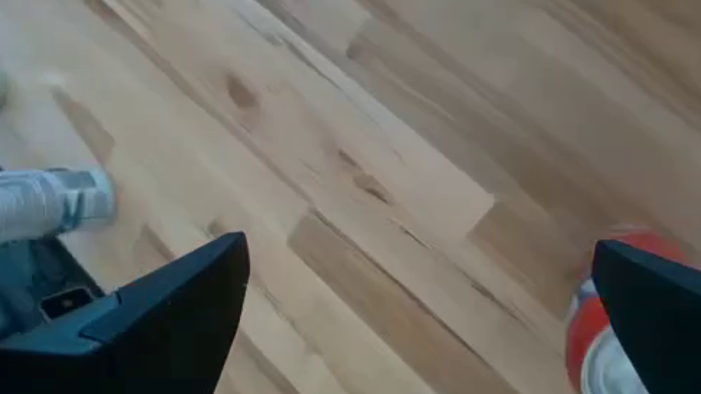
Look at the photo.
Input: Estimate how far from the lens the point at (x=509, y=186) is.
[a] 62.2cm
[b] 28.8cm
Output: [b]
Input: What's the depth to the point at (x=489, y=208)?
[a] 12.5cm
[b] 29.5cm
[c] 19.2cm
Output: [b]
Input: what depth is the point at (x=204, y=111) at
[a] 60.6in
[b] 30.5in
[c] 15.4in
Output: [c]
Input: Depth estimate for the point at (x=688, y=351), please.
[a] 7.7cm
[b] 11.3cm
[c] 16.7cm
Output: [a]
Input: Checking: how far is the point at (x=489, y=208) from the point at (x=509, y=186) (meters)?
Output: 0.019m
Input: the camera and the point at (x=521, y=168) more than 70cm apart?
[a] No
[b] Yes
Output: [a]
